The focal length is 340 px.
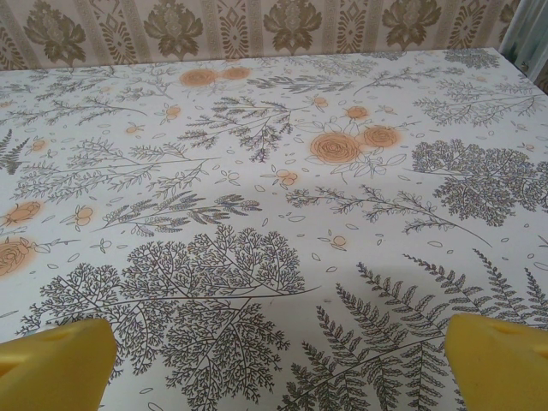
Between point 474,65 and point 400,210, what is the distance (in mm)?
245

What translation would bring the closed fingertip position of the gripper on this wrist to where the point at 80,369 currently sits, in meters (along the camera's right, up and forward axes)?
(-0.048, -0.004, -0.014)

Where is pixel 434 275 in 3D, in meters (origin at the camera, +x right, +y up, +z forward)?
(0.091, -0.041, 0.192)

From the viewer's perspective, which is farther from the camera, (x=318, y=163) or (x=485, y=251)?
(x=318, y=163)

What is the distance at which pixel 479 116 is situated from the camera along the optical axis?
29.8 centimetres

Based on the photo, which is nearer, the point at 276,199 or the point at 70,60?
the point at 276,199

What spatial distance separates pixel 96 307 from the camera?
185 millimetres

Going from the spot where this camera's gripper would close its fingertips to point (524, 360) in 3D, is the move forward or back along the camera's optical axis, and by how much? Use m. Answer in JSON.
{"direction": "back", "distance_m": 0.027}

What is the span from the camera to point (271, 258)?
0.204m

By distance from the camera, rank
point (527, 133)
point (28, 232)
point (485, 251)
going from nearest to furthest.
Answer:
1. point (485, 251)
2. point (28, 232)
3. point (527, 133)

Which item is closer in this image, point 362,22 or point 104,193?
point 104,193

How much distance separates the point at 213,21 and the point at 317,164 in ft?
0.827

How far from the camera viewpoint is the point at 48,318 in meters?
0.181

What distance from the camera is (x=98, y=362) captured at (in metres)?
0.086

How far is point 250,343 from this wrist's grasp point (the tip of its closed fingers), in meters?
0.085

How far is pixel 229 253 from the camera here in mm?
207

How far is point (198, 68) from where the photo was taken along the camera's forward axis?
0.374 meters

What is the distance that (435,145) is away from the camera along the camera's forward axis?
0.891 feet

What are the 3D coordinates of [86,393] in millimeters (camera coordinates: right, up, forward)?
(-47, -46, 81)

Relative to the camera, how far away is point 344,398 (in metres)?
0.152

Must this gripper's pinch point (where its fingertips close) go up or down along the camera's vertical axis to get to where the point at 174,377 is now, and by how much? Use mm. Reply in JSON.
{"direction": "down", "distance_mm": 47}

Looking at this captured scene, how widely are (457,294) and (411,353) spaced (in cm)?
4.6

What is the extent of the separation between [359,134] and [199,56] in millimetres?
253

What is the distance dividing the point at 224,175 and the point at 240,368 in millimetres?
139

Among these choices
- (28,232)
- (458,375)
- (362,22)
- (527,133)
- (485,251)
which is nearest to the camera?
(458,375)

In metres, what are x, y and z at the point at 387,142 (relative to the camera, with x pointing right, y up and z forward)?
(0.091, 0.052, 0.275)
